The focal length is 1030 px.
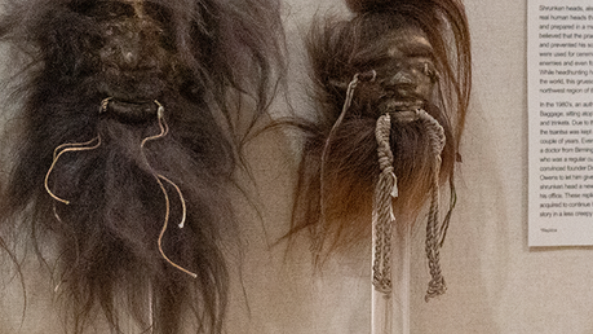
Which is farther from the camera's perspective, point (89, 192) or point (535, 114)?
point (535, 114)

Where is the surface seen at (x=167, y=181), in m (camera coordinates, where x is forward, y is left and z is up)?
(1.04, 0.13, -0.02)

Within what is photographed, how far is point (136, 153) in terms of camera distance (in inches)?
40.7

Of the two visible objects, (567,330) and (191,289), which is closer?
(191,289)

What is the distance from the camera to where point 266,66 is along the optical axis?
3.81 ft

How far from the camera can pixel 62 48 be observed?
1078mm

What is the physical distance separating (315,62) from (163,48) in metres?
0.24

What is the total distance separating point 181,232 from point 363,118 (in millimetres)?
244

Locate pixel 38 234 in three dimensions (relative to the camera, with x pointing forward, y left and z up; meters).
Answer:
(1.17, 0.30, -0.08)

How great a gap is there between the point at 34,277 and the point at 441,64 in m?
0.54

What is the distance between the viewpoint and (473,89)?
1.33 meters

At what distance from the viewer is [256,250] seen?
4.19ft

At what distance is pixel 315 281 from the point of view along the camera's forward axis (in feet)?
4.26

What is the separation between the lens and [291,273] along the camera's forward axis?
4.24 feet

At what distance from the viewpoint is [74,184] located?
105 cm

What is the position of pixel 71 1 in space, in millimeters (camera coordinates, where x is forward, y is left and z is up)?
(1071, 235, 173)

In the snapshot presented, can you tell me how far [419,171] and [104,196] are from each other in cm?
35

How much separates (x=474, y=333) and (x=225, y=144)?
0.45 metres

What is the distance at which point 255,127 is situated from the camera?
1.26 meters

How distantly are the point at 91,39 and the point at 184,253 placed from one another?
24cm

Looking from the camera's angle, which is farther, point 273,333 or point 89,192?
point 273,333
